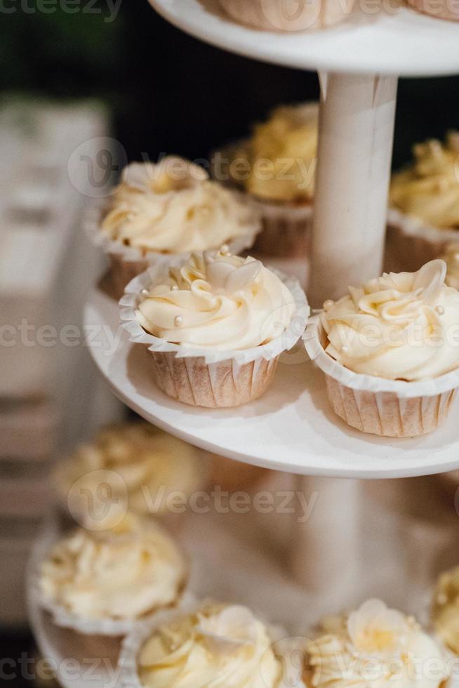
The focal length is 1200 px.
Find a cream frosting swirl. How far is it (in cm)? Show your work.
Location: (218, 305)
Endpoints: (138, 307), (293, 300)
Size in the image = sqrt((293 - 138)^2 + (307 - 300)^2) = 155 px
True size ≈ 5.9 cm
Depth = focal length * true size / size in the image = 1200 * 5.9 / 155 = 45.7 cm
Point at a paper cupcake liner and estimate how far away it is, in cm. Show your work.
Location: (206, 363)
Endpoints: (130, 340), (276, 361)
Size in the image = sqrt((276 - 130)^2 + (361 - 340)^2) = 148 px
True size ≈ 5.7 cm
Depth = focal length * true size / size in the image = 1200 * 5.7 / 148 = 46.2 cm
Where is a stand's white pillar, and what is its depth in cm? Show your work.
Location: (350, 182)
Endpoints: (335, 298), (363, 75)
Size in the image = sqrt((363 - 335)^2 + (298 - 75)^2) = 225 px
True size ≈ 8.9 cm
Depth = focal length * true size / size in the image = 1200 * 8.9 / 225 = 47.5 cm
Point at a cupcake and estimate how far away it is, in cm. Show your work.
Location: (214, 327)
Endpoints: (125, 328), (305, 323)
Size in the image = sqrt((305 - 125)^2 + (328 - 323)^2) = 180 px
True size ≈ 6.9 cm
Depth = focal length * true size / size in the image = 1200 * 6.9 / 180 = 46.0 cm
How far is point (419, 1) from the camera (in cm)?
42.6
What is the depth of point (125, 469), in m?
0.66
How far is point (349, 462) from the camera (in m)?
0.44
